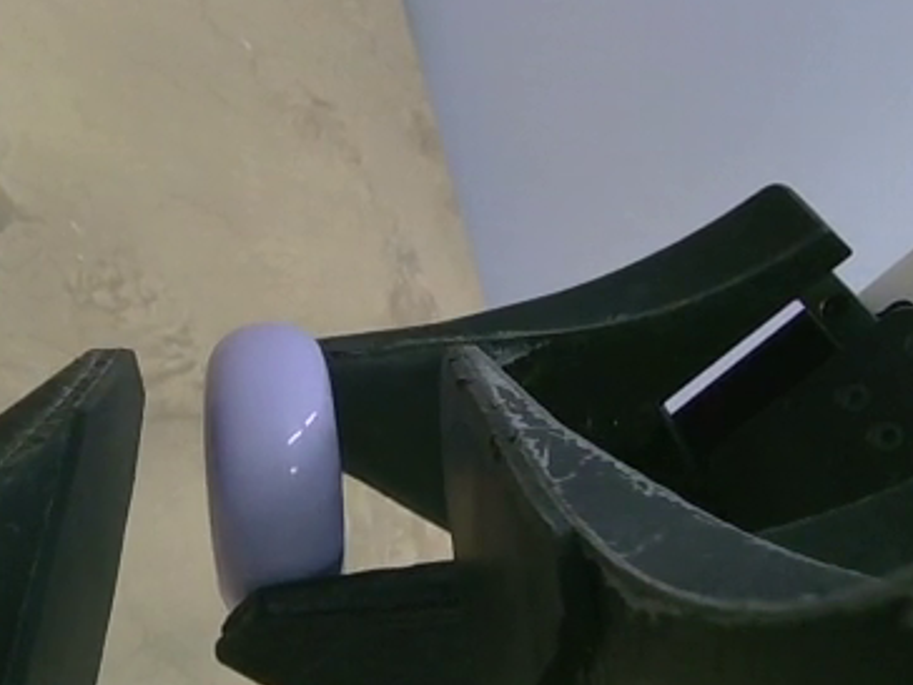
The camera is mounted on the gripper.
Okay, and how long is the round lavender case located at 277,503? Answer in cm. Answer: 4.0 cm
